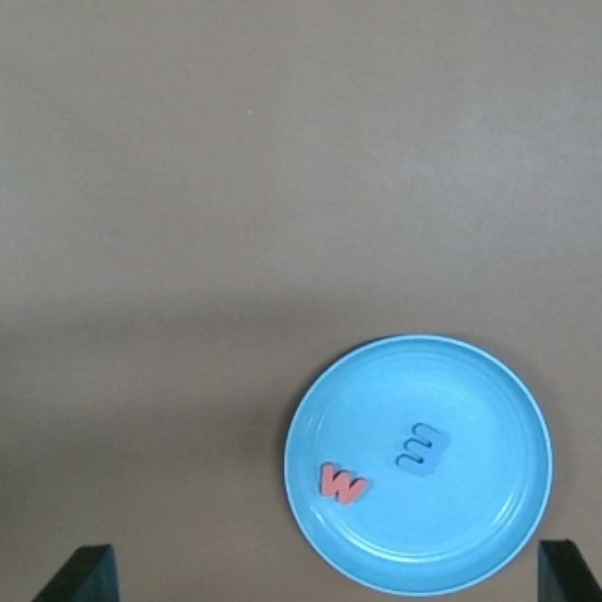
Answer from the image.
Is the blue plate located at (493, 493) positioned less than 18 cm from the arm's fingertips? (Y/N)
=> N
